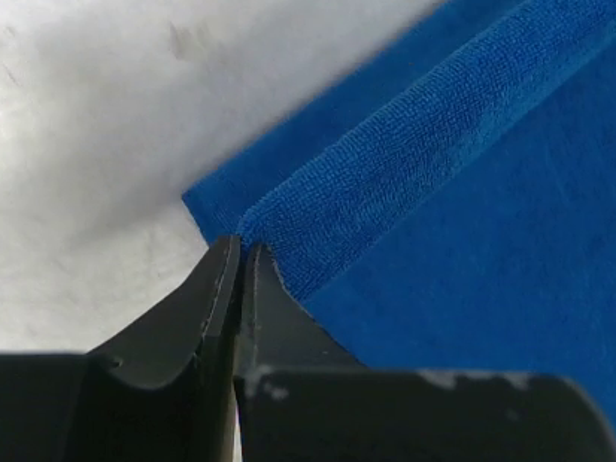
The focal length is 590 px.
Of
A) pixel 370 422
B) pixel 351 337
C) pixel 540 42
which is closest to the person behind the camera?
pixel 370 422

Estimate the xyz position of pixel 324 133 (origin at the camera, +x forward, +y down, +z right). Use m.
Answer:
(0.220, -0.037, 0.006)

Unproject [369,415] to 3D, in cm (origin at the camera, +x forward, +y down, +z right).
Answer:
(3.2, 1.0, 0.3)

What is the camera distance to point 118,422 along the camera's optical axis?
0.04 metres

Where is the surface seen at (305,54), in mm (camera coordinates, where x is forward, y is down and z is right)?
(218, -67, -1)

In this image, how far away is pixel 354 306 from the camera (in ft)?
0.81

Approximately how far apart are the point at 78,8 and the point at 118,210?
0.07m

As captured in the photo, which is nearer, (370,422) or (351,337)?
(370,422)

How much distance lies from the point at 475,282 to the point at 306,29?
13.1 centimetres

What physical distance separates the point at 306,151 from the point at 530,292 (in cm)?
12.7

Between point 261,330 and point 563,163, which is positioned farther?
point 563,163

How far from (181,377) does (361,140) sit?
0.12 metres

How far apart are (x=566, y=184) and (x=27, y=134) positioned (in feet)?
0.73

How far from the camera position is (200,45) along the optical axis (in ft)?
0.67

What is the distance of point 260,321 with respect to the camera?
9.2 centimetres

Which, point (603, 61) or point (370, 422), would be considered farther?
point (603, 61)

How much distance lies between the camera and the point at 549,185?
0.873ft

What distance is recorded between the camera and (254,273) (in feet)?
0.39

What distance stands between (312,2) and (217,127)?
0.194ft

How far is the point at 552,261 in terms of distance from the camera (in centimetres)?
27.3

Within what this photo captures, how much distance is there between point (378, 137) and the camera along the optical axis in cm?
17.6

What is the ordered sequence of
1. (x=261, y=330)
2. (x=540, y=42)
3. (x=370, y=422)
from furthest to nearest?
(x=540, y=42) > (x=261, y=330) > (x=370, y=422)

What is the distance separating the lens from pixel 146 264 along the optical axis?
0.22 metres
